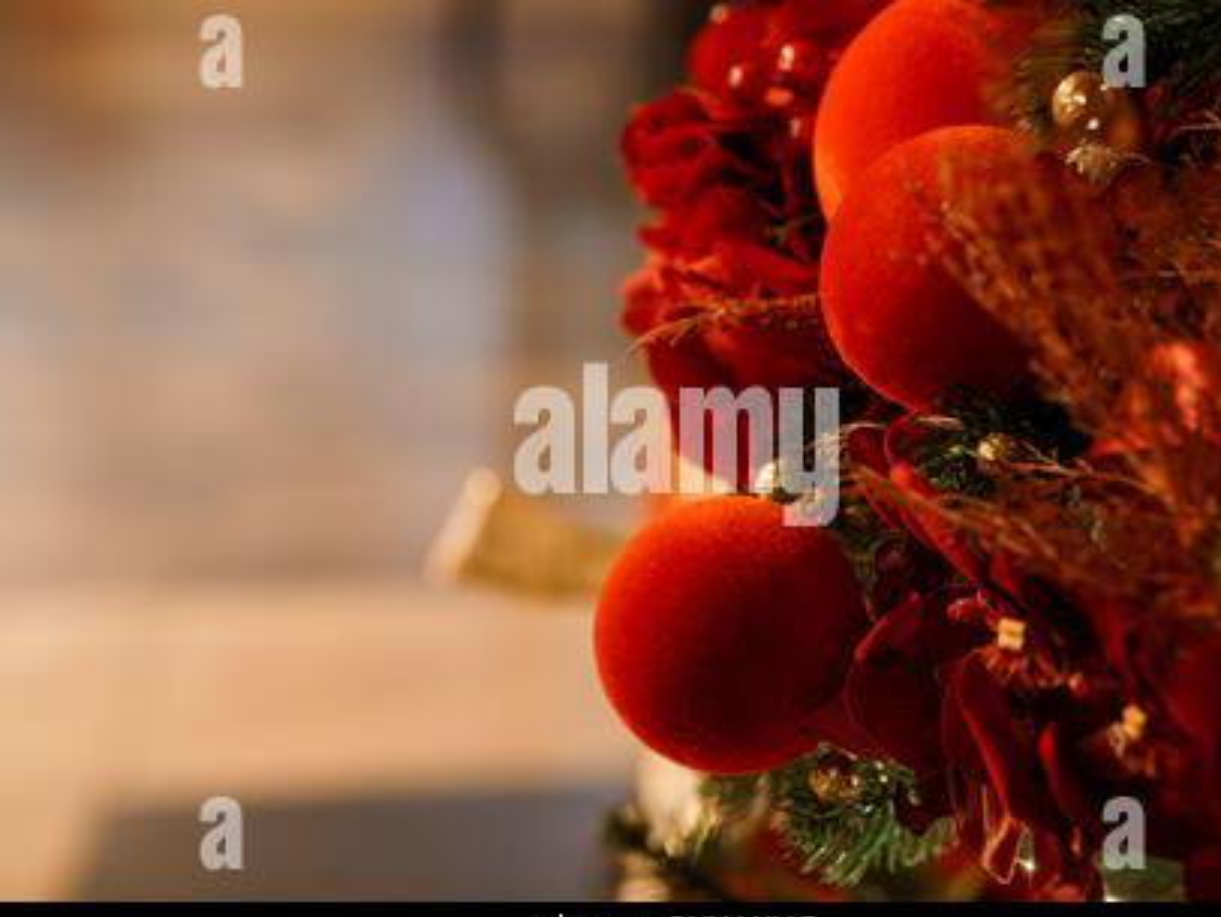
The width of the large red bauble near (909, 281) is 8 cm.
